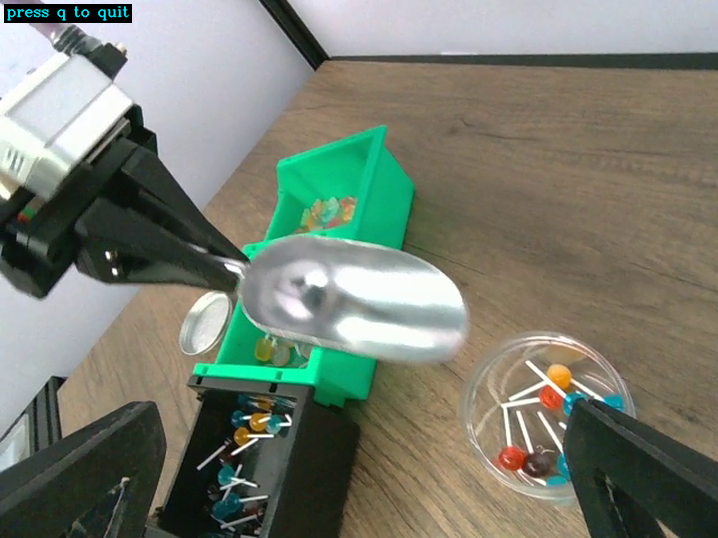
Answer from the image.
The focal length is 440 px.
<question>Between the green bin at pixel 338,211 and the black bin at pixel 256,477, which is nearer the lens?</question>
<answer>The black bin</answer>
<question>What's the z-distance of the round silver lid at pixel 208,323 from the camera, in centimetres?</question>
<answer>54.3 centimetres</answer>
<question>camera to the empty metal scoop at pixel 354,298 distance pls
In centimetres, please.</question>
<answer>22.2 centimetres</answer>
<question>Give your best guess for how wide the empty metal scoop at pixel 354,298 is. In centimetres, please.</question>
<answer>5.8 centimetres</answer>
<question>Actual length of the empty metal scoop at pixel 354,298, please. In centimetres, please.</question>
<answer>11.8 centimetres</answer>
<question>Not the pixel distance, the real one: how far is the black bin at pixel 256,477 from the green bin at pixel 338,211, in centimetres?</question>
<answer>27.7 centimetres</answer>
